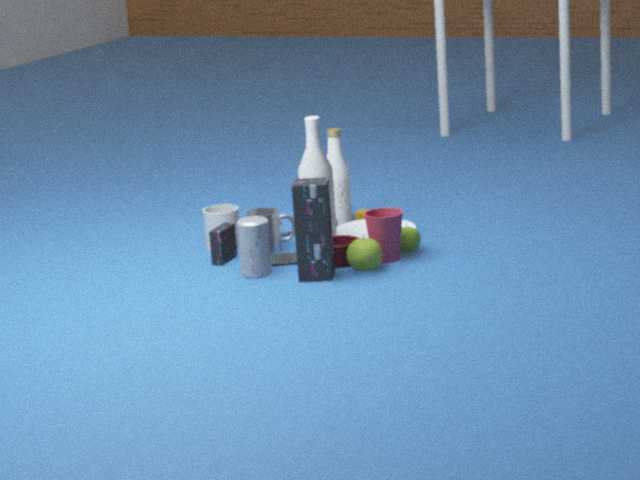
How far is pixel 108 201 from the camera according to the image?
3.917 meters

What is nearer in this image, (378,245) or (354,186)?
(378,245)

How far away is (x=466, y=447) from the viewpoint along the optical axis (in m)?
2.232

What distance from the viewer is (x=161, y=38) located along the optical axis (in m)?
7.037

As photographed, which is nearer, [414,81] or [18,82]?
[414,81]

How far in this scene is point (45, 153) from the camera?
4587 mm

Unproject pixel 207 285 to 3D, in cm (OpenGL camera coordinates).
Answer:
(-23.7, -9.6, -312.5)

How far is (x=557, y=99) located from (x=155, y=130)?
1.321 m

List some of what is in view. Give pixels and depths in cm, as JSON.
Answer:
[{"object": "box", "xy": [313, 229], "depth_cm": 306.5}, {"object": "cup", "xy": [385, 231], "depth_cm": 316.2}]

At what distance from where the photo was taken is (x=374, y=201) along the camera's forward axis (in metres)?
3.722

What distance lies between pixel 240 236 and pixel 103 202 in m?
0.880

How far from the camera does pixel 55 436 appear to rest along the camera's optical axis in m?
2.383

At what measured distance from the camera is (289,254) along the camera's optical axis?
328.1 centimetres

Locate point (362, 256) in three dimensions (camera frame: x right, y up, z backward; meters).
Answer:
(0.089, -0.035, -3.107)

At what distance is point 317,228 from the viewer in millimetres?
3063

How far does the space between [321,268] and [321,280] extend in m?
0.026

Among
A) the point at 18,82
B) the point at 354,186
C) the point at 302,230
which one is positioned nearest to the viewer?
the point at 302,230

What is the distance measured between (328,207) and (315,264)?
0.123 metres
